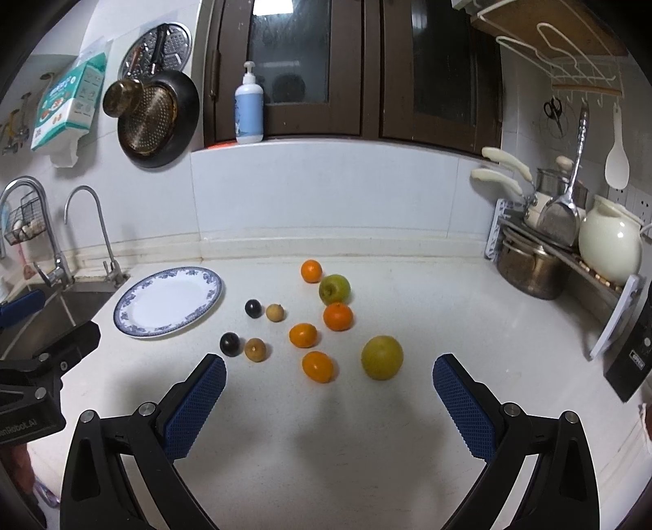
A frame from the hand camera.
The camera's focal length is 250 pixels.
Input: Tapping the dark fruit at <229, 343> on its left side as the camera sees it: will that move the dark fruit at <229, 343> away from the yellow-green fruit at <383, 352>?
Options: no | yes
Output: no
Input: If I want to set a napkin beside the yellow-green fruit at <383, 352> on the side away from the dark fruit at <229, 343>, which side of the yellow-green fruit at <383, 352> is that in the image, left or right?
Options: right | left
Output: right
